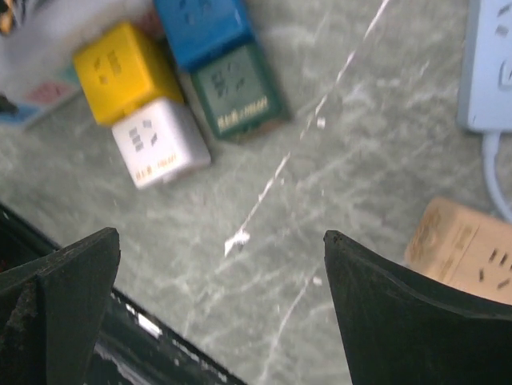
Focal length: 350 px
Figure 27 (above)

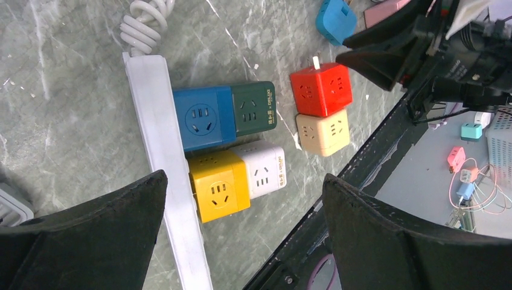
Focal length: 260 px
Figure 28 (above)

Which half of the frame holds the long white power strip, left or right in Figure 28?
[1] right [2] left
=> 2
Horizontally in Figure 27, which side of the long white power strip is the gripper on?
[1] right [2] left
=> 2
